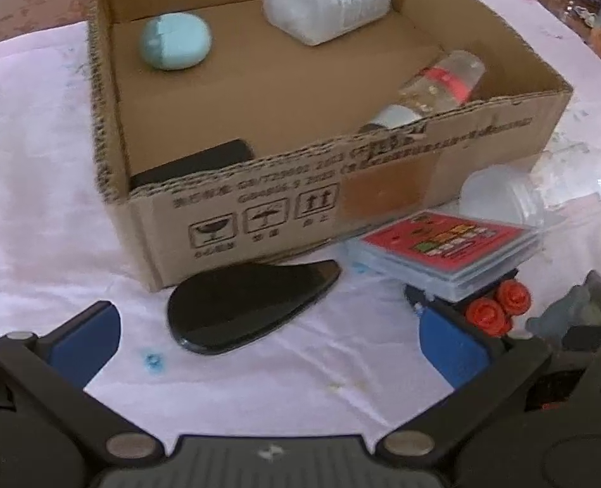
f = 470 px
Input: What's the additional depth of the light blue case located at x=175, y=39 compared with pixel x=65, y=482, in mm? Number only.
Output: 235
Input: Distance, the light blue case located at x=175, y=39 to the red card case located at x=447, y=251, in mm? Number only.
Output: 222
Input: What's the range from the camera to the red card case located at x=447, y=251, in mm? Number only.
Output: 192
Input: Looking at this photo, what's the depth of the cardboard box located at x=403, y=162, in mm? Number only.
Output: 212
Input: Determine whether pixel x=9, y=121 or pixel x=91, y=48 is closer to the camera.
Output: pixel x=91, y=48
